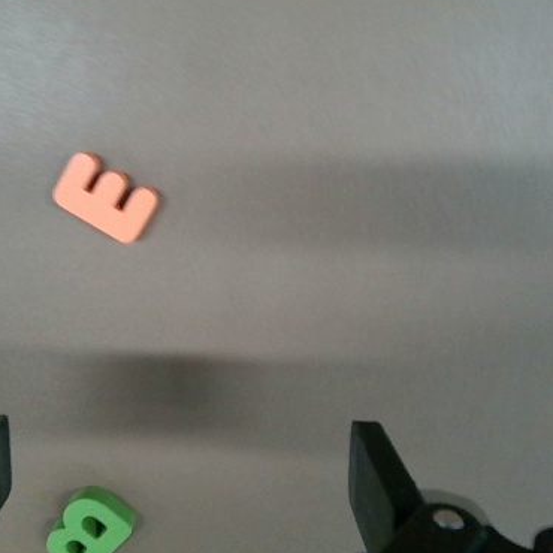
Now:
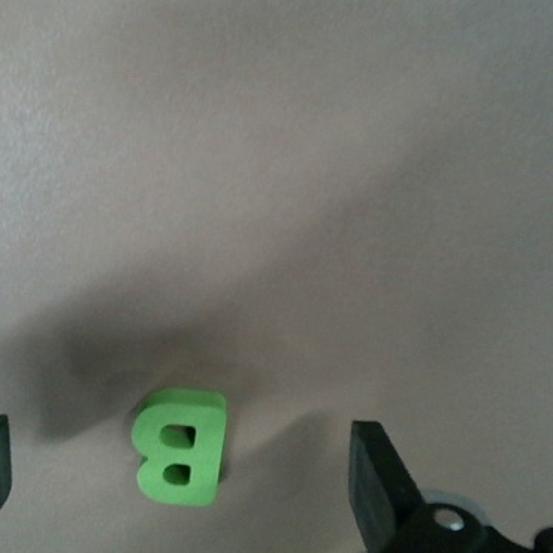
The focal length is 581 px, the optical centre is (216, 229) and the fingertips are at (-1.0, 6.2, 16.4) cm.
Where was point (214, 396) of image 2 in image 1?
[129, 515]
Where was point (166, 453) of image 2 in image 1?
[78, 531]
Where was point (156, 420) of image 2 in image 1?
[86, 509]
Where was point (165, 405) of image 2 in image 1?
[97, 503]
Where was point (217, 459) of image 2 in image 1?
out of view
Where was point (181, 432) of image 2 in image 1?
[95, 526]
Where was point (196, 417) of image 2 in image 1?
[112, 522]
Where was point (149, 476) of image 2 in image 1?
[58, 539]
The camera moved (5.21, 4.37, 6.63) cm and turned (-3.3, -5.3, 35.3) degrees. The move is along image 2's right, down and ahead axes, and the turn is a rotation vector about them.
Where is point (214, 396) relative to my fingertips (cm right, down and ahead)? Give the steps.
Same point in image 1: (129, 515)
Lens distortion: small
Corrected for the turn = (129, 515) rotated by (3.3, 5.3, -35.3) degrees = (348, 459)
Shift in x = 348 - 214 = 134 px
Pixels from centre = 348 - 216 = 132 px
Depth = (focal length · move right - pixels from centre · move ahead) / shift = (581 · 5.21 - 132 · 6.63) / 134 = (3027.01 - 875.16) / 134 = 2151.85 / 134 = 16.1 cm
Right of the camera = (x - centre x) · depth / focal length = (214 - 216) · 16.1 / 581 = -0.1 cm
Down from the camera = (y - centre y) · depth / focal length = (396 - 229) · 16.1 / 581 = 4.6 cm
From the fingertips = (right, down, depth) - fingertips = (-0.1, 4.6, 16.1) - (-1.0, 6.2, 16.4) = (0.9, -1.6, -0.3) cm
Between the fingers? maybe
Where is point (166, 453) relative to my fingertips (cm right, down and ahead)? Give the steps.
Same point in image 1: (78, 531)
Lens distortion: small
Corrected for the turn = (78, 531) rotated by (3.3, 5.3, -35.3) degrees = (316, 498)
Shift in x = 316 - 166 = 150 px
Pixels from centre = 316 - 216 = 100 px
Depth = (focal length · move right - pixels from centre · move ahead) / shift = (581 · 5.21 - 100 · 6.63) / 150 = (3027.01 - 663) / 150 = 2364.01 / 150 = 15.8 cm
Right of the camera = (x - centre x) · depth / focal length = (166 - 216) · 15.8 / 581 = -1.4 cm
Down from the camera = (y - centre y) · depth / focal length = (453 - 229) · 15.8 / 581 = 6.1 cm
From the fingertips = (right, down, depth) - fingertips = (-1.4, 6.1, 15.8) - (-1.0, 6.2, 16.4) = (-0.4, -0.1, -0.6) cm
Between the fingers? yes
